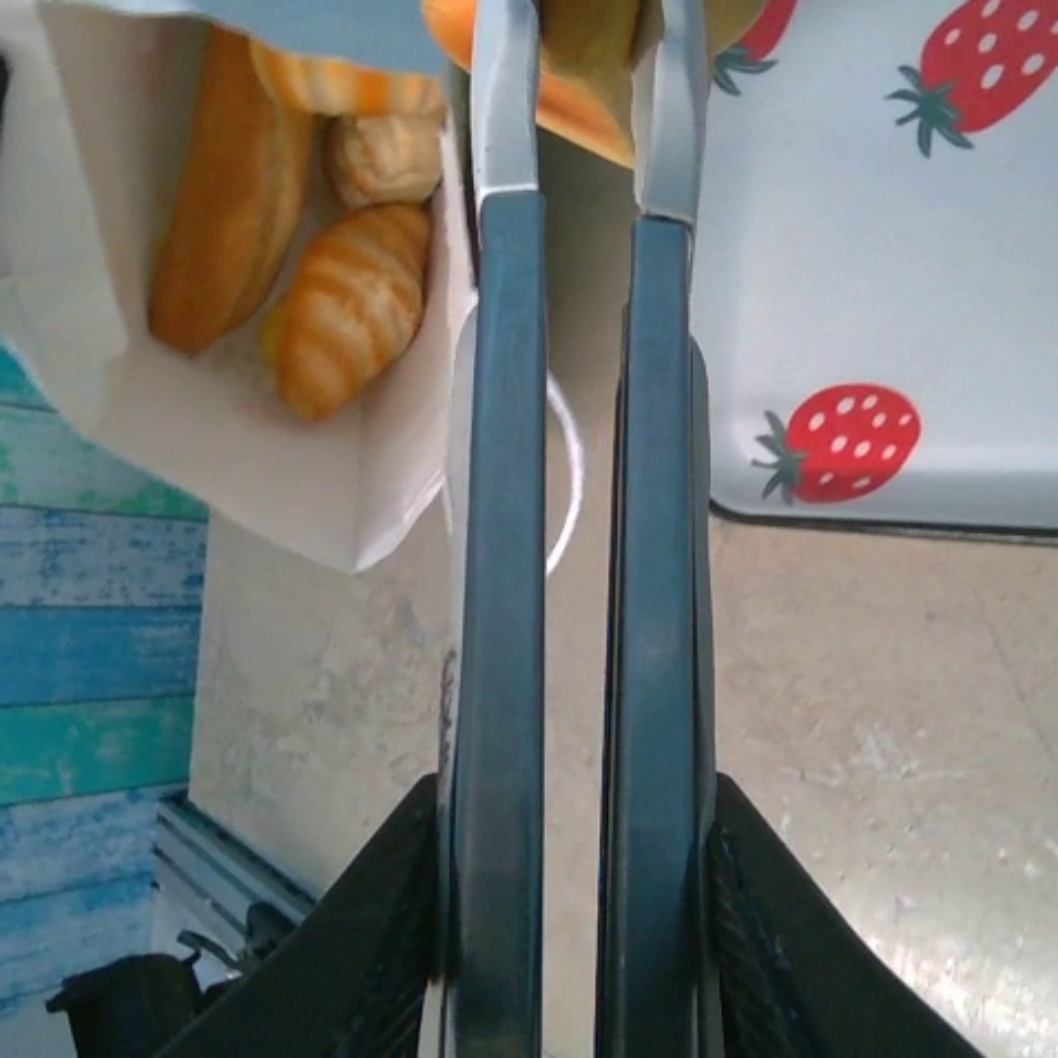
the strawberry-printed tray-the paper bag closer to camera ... strawberry-printed tray
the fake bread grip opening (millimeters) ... 62
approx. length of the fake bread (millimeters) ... 116
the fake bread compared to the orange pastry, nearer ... orange pastry
